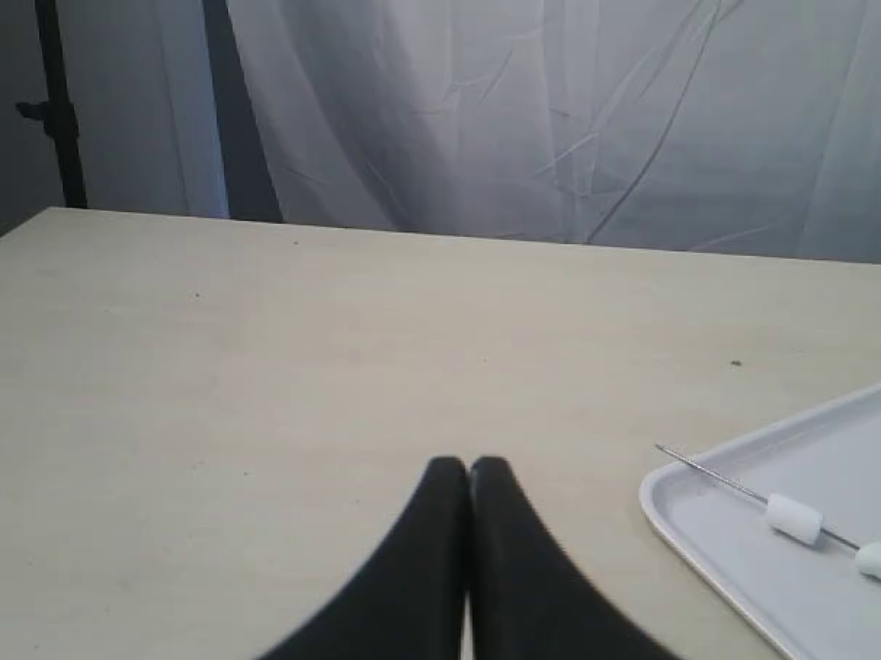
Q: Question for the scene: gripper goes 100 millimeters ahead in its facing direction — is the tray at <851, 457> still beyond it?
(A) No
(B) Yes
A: (B) Yes
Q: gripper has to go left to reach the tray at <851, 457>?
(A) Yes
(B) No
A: (B) No
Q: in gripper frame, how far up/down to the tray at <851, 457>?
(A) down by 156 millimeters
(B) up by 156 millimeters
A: (A) down by 156 millimeters
